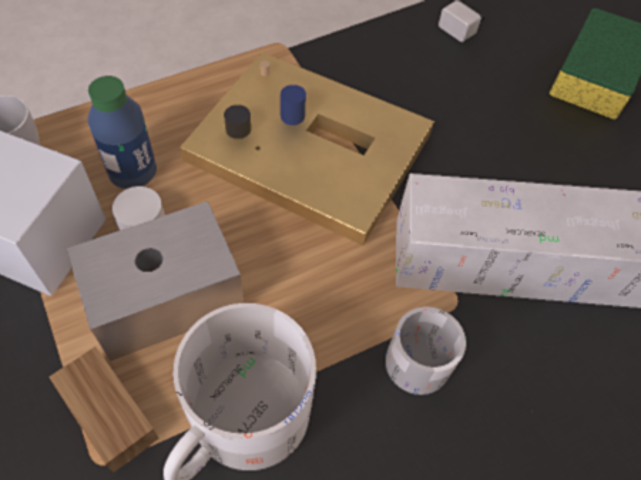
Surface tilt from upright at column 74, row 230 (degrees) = 0 degrees
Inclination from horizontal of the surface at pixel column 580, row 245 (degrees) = 0 degrees
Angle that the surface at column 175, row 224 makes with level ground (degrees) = 0 degrees
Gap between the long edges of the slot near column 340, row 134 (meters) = 0.026 meters
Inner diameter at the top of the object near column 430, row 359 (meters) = 0.046 meters
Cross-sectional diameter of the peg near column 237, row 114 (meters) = 0.026 meters
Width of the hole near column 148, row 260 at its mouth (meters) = 0.022 meters
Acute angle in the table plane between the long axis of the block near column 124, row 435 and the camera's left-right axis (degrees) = 49 degrees
